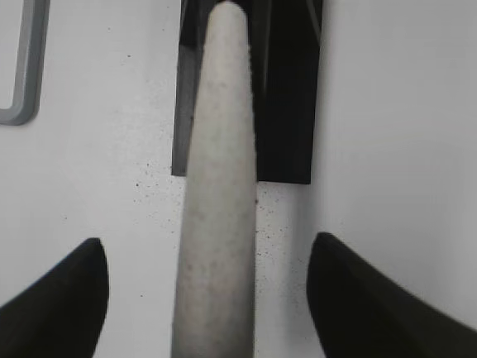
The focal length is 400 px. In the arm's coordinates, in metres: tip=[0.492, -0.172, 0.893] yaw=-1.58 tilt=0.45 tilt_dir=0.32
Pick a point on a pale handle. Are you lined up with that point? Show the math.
Pale handle: pixel (217, 215)
Spot straight below the gripper: (210, 268)
Error right in the picture ≈ 0.007 m
Error up in the picture ≈ 0.019 m
Picture right, in the arm's axes = (cos(yaw), sin(yaw)) = (cos(-1.58), sin(-1.58)) = (-0.009, -1.000)
Picture up, in the arm's axes = (-sin(yaw), cos(yaw)) = (1.000, -0.009)
Move = error right × picture right + error up × picture up = 0.007 × (-0.009, -1.000) + 0.019 × (1.000, -0.009) = (0.019, -0.007) m
Target = tip + move = (0.492, -0.172) + (0.019, -0.007) = (0.511, -0.179) m
Length of the move = √(0.019² + (-0.007)²) = 0.02025 m
Lined up (within 0.02 m)? 0.02025 ≥ 0.02, so no
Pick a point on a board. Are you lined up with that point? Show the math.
Board: pixel (23, 102)
Spot straight below the gripper: (210, 268)
Error right in the picture ≈ -0.124 m
Error up in the picture ≈ 0.072 m
Picture right, in the arm's axes = (cos(yaw), sin(yaw)) = (cos(-1.58), sin(-1.58)) = (-0.009, -1.000)
Picture up, in the arm's axes = (-sin(yaw), cos(yaw)) = (1.000, -0.009)
Move = error right × picture right + error up × picture up = -0.124 × (-0.009, -1.000) + 0.072 × (1.000, -0.009) = (0.073, 0.123) m
Target = tip + move = (0.492, -0.172) + (0.073, 0.123) = (0.565, -0.049) m
Length of the move = √(0.073² + 0.123²) = 0.143 m
Lined up (within 0.02 m)? 0.143 ≥ 0.02, so no
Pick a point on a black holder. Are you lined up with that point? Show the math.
Black holder: pixel (283, 92)
Spot straight below the gripper: (210, 268)
Error right in the picture ≈ 0.026 m
Error up in the picture ≈ 0.074 m
Picture right, in the arm's axes = (cos(yaw), sin(yaw)) = (cos(-1.58), sin(-1.58)) = (-0.009, -1.000)
Picture up, in the arm's axes = (-sin(yaw), cos(yaw)) = (1.000, -0.009)
Move = error right × picture right + error up × picture up = 0.026 × (-0.009, -1.000) + 0.074 × (1.000, -0.009) = (0.074, -0.027) m
Target = tip + move = (0.492, -0.172) + (0.074, -0.027) = (0.566, -0.199) m
Length of the move = √(0.074² + (-0.027)²) = 0.079 m
Lined up (within 0.02 m)? 0.079 ≥ 0.02, so no
